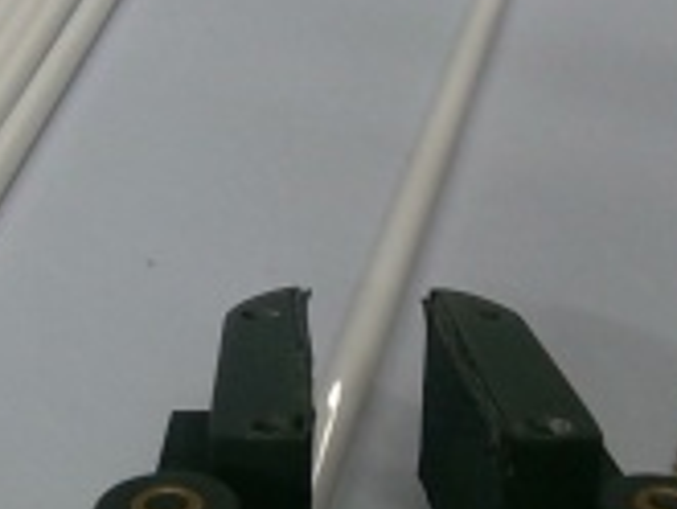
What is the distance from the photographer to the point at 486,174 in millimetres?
141

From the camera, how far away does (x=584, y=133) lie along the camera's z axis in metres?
0.14

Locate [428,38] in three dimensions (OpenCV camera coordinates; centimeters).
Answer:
(1.5, -3.7, 15.6)

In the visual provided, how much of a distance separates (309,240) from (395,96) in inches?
1.17

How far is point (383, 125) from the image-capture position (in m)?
0.15

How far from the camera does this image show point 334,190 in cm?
14.5

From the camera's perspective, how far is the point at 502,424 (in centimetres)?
7.3

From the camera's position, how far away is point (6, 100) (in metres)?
0.17

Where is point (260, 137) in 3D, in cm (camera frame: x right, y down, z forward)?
(-1.3, -2.0, 15.3)

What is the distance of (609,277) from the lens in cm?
12.8

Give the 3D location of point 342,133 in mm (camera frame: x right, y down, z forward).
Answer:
(1, -20, 150)

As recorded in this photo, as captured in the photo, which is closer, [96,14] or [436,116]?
[436,116]

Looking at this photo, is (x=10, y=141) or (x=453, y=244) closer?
(x=453, y=244)

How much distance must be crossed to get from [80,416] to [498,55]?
89 millimetres

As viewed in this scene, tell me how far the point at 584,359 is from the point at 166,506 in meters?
0.07

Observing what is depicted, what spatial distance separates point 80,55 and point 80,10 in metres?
0.01

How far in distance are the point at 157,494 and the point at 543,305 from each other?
7.5cm

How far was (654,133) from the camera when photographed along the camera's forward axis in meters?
0.14

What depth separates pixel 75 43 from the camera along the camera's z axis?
17.2 centimetres
